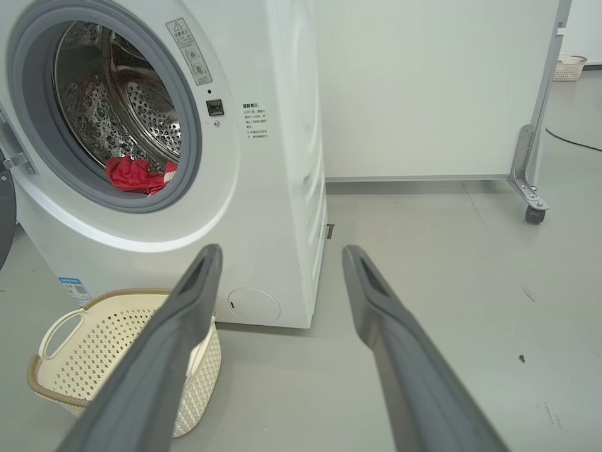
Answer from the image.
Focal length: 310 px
Operator: Need to know the nearer one: the empty cream basket at column 82, row 339 or the washing machine at column 276, row 157.
Robot: the washing machine
Operator: Need to know the nearer one: the spot at column 577, row 154 or the spot at column 63, row 56.
Robot: the spot at column 63, row 56
Operator: Need to know the nearer one: the spot at column 244, row 295 or the spot at column 416, row 50.
Robot: the spot at column 244, row 295
Operator: What is the distance between the camera and the spot at column 64, row 102?
Robot: 49.9 cm
